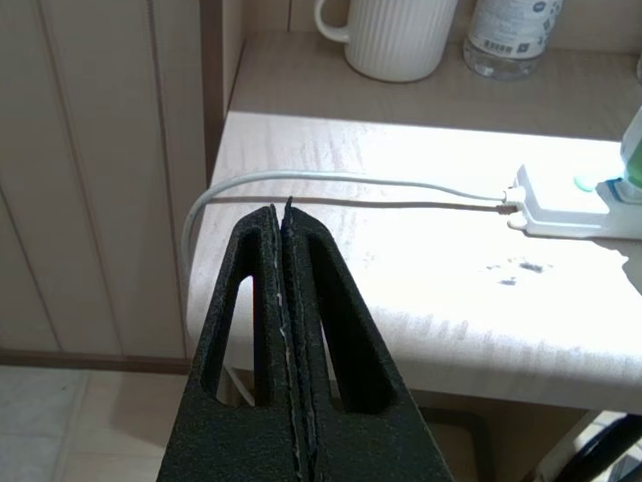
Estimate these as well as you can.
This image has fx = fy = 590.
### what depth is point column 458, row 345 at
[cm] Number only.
38.2

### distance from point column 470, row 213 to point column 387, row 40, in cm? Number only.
18.2

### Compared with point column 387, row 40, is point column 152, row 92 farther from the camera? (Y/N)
Y

